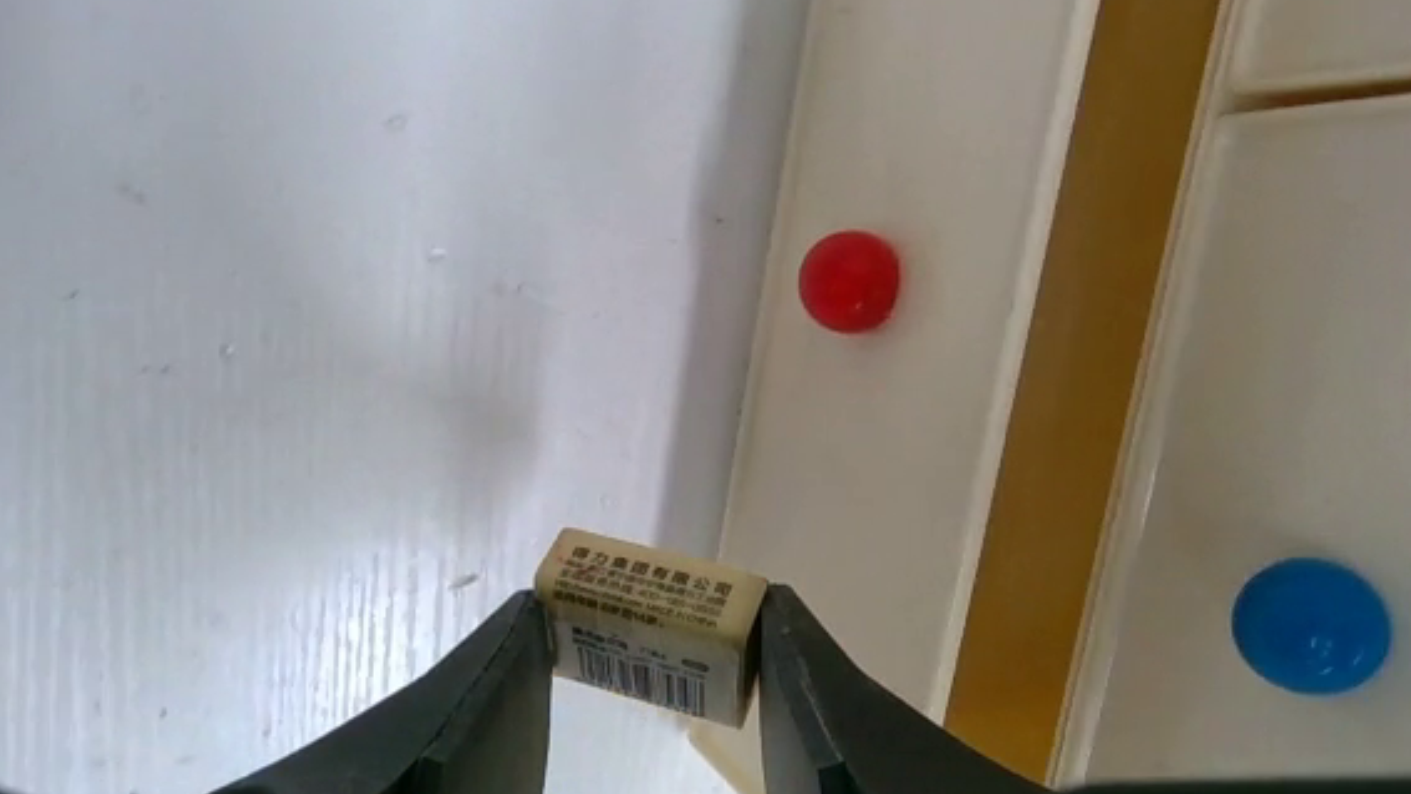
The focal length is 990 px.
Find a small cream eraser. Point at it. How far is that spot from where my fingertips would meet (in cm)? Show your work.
Where the fingertips would meet: at (657, 612), depth ≈ 14.9 cm
Small cream eraser: at (650, 625), depth ≈ 13.2 cm
Ahead = object depth - fingertip depth = 13.2 - 14.9 = -1.7 cm
Right of the fingertips ≈ 0.0 cm
Down from the fingertips ≈ 0.0 cm
Straight-line distance = √(ahead² + right² + down²) = √((-1.7)² + 0.0² + 0.0²) = 1.7 cm
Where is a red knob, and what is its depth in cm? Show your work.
Pixel: (849, 277)
Edges: (849, 232), (849, 332)
Apparent size = 332 - 232 = 100 px
Actual size ≈ 1.8 cm
Depth = focal length · actual size / apparent size = 990 · 1.8 / 100 = 17.8 cm
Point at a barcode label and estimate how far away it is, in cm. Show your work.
Pixel: (623, 675)
Edges: (579, 662), (703, 698)
Apparent size = √((703 - 579)² + (698 - 662)²) = 129 px
Actual size ≈ 1.9 cm
Depth = focal length · actual size / apparent size = 990 · 1.9 / 129 = 14.6 cm
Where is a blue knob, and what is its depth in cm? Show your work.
Pixel: (1310, 625)
Edges: (1311, 558), (1311, 693)
Apparent size = 693 - 558 = 135 px
Actual size ≈ 1.9 cm
Depth = focal length · actual size / apparent size = 990 · 1.9 / 135 = 13.9 cm
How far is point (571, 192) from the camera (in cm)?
19.4
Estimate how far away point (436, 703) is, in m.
0.10
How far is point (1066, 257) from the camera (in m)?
0.15
